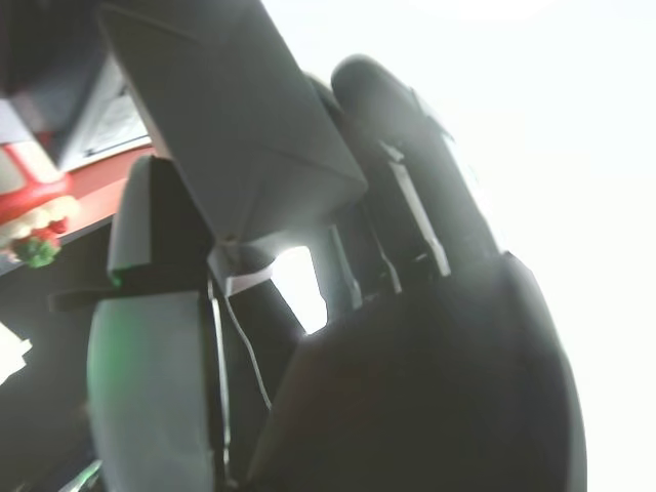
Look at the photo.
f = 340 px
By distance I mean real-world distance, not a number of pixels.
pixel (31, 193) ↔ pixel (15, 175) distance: 11 millimetres
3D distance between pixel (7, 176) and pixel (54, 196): 24 millimetres
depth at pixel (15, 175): 174 millimetres
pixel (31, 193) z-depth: 180 millimetres
